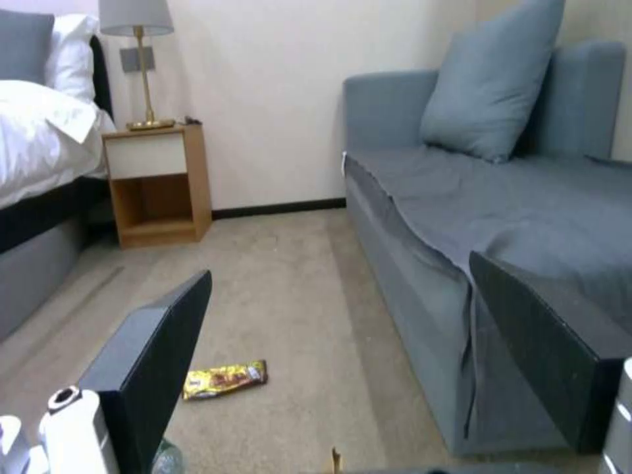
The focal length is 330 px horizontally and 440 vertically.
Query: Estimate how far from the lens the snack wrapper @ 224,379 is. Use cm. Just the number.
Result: 78.0
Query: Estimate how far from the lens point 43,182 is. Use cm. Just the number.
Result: 115.9
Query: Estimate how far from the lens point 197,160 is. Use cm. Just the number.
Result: 170.3
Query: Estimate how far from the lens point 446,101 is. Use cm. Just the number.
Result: 141.3
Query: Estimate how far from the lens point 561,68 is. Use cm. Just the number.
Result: 106.4
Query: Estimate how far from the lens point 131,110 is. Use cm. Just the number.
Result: 177.2
